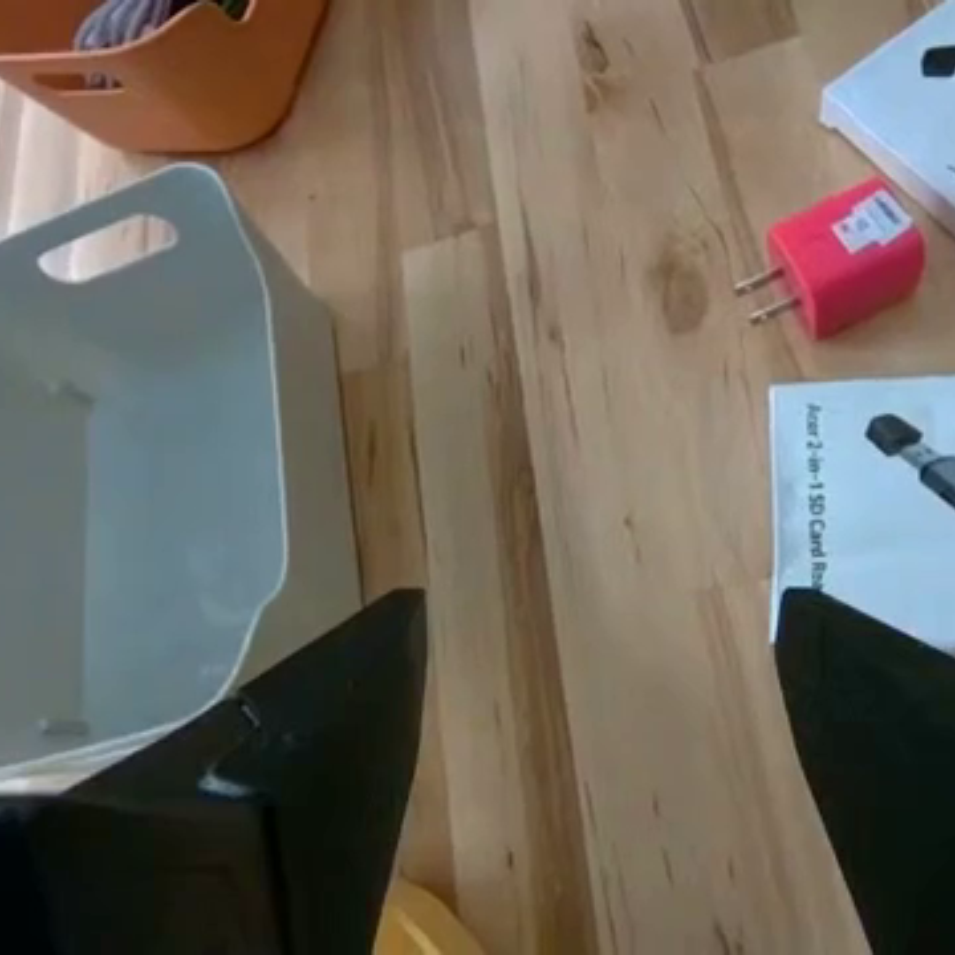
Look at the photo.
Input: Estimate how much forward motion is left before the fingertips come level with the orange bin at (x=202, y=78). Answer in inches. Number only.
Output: 12.2
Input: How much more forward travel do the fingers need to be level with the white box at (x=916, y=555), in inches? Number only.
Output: 5.2
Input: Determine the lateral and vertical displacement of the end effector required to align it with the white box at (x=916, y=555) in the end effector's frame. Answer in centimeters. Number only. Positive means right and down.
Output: [9.9, 5.0]
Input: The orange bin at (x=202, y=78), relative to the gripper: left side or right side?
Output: left
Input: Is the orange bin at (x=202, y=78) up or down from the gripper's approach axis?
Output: up
